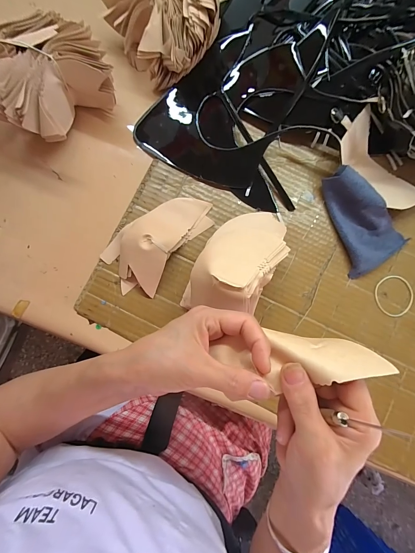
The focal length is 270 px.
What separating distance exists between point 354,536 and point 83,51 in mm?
1496

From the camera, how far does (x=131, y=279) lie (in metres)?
0.367

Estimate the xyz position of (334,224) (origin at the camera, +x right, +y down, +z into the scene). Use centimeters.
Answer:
(18.1, -7.5, 38.8)

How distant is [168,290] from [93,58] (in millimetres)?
305

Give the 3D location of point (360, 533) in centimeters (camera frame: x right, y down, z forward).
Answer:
(52.8, 88.8, 95.8)

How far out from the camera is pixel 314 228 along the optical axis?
1.285 ft

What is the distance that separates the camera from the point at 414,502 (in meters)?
1.126

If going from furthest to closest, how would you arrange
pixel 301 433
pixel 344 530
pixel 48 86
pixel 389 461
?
pixel 344 530 → pixel 389 461 → pixel 48 86 → pixel 301 433

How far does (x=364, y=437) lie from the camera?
0.196 m

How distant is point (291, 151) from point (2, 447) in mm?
495

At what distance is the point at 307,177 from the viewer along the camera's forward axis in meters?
0.400

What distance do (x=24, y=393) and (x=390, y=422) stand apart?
44.9 cm

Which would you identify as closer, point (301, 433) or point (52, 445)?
point (301, 433)

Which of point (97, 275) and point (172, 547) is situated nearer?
point (172, 547)

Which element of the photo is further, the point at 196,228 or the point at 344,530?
the point at 344,530

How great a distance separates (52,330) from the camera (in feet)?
1.180

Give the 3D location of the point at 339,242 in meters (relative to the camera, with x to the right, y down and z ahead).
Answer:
(0.188, -0.048, 0.390)

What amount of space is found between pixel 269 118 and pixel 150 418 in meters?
0.445

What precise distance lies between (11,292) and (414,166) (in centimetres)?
60.2

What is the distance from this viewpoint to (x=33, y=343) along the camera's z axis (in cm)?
112.1

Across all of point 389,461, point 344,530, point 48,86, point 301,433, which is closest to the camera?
point 301,433

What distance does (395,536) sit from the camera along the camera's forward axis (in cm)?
111.2

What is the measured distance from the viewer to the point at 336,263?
0.389m
